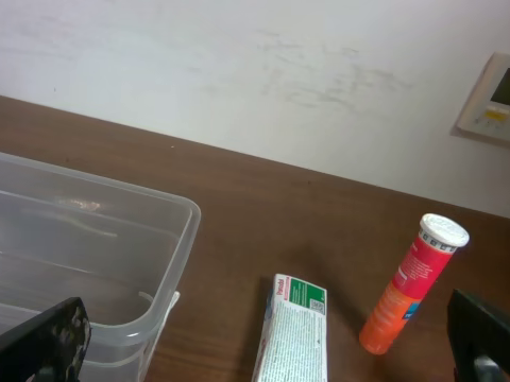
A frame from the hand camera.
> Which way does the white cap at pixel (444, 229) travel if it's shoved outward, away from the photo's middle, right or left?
right
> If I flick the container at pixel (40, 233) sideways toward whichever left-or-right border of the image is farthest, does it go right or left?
right
